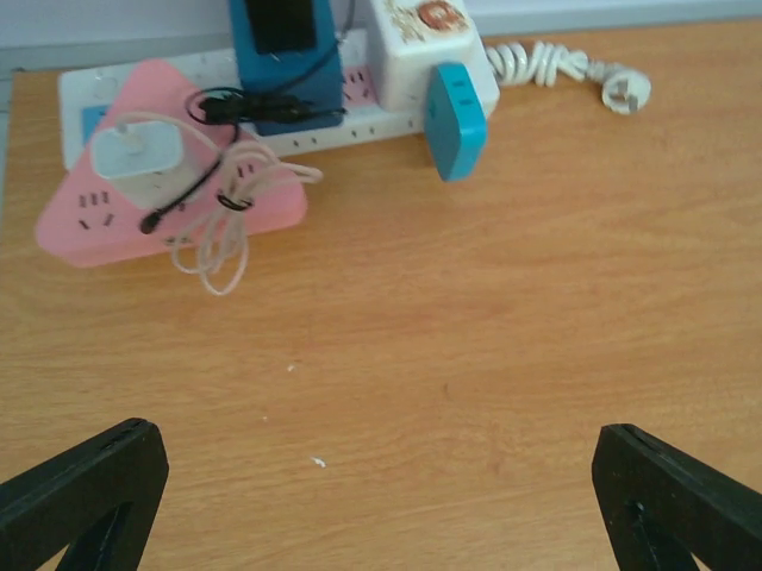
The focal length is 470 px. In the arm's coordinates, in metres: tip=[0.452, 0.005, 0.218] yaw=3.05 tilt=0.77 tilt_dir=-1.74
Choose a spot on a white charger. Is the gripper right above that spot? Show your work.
White charger: at (141, 157)
Going straight down, the gripper lands at: (357, 437)
Error right in the picture ~ -0.111 m
Error up in the picture ~ 0.128 m
Picture right, in the arm's axes = (cos(yaw), sin(yaw)) = (cos(3.05), sin(3.05)) = (-0.996, 0.091)
Picture up, in the arm's axes = (-sin(yaw), cos(yaw)) = (-0.091, -0.996)
Move = error right * picture right + error up * picture up = -0.111 * (-0.996, 0.091) + 0.128 * (-0.091, -0.996) = (0.099, -0.138) m
New position = tip + move = (0.452, 0.005) + (0.099, -0.138) = (0.551, -0.133) m
Distance to move = sqrt(0.099**2 + (-0.138)**2) = 0.170 m
Lined up (within 0.02 m)? 0.170 >= 0.02, so no
